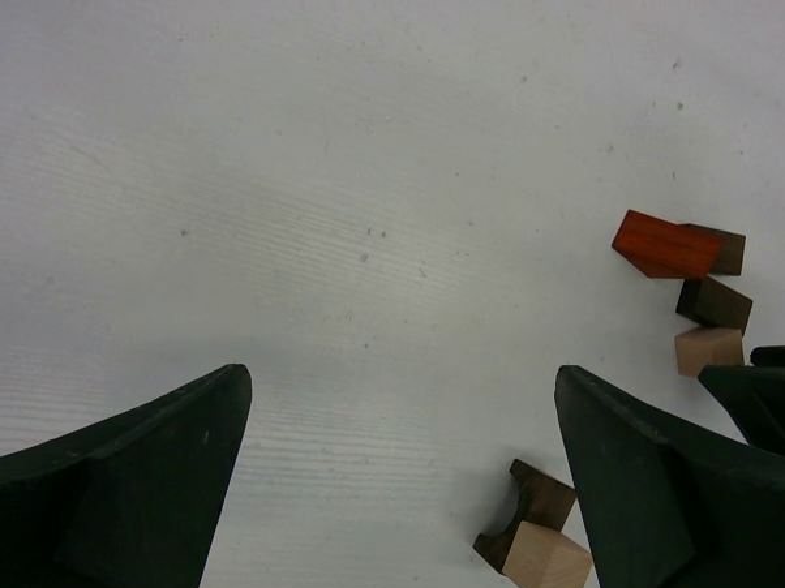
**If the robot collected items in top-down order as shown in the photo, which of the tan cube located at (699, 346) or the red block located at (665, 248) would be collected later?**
The tan cube

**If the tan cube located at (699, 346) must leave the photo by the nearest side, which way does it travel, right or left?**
Right

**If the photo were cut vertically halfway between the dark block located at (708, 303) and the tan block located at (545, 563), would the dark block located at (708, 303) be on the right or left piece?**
Right

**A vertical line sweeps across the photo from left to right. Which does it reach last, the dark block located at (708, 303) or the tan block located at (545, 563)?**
The dark block

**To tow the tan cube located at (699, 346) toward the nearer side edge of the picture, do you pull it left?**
No

